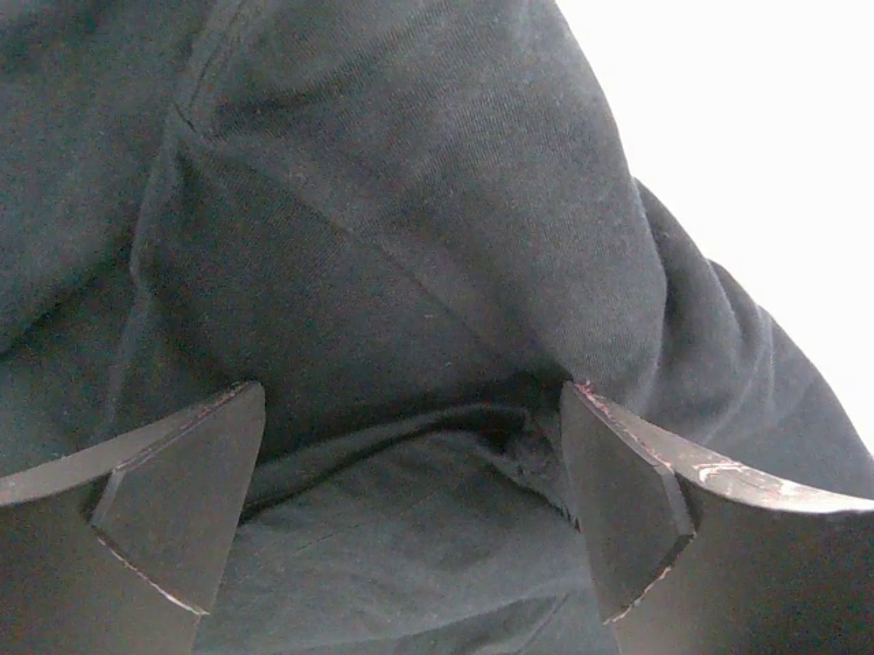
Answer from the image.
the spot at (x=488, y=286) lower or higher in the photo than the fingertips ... higher
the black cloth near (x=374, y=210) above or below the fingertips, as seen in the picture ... above
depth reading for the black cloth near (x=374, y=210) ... 12.2 centimetres
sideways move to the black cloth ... left: 0.7 centimetres
